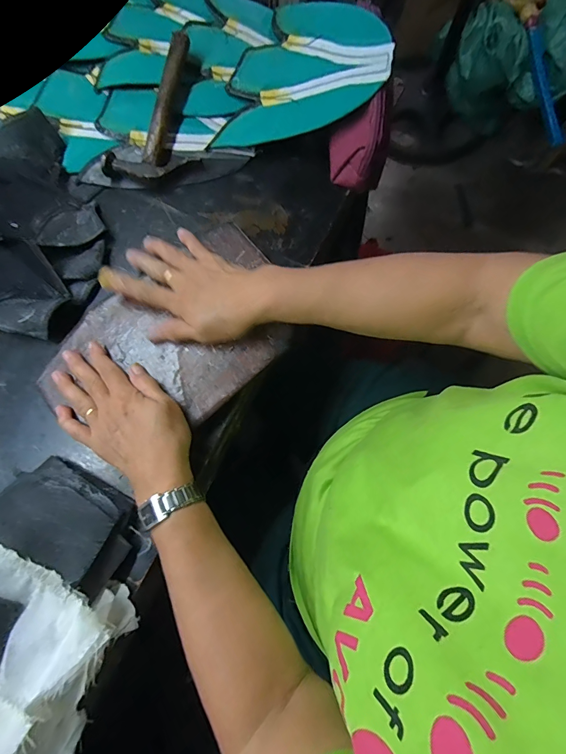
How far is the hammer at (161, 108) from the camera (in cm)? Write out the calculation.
Edges: (186, 34), (106, 175)
Physical span across the view ≈ 19.6 cm
Span in the image = √((186 - 106)² + (175 - 34)²) = 162 px
Focal length ≈ 370 px
Depth = focal length · physical span / span in the image = 370 · 19.6 / 162 = 44.8 cm
